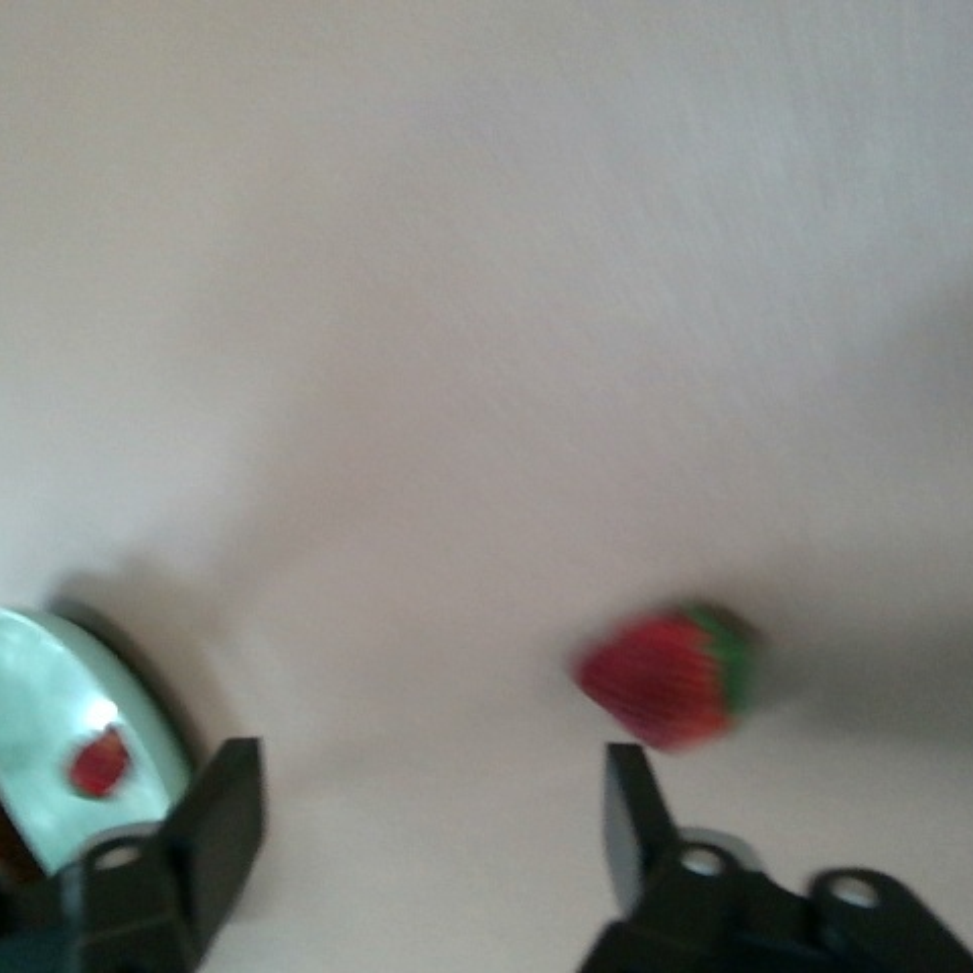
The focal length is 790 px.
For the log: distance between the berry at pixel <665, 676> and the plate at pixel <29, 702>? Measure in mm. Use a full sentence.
The distance separating the berry at pixel <665, 676> and the plate at pixel <29, 702> is roughly 417 mm.
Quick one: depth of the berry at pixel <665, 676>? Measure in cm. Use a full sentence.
From where the picture was taken, the berry at pixel <665, 676> is about 18.9 cm away.
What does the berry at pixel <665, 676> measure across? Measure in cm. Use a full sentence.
The real width of the berry at pixel <665, 676> is roughly 3.6 cm.
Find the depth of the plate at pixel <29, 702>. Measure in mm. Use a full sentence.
In camera coordinates, the plate at pixel <29, 702> has a depth of 455 mm.
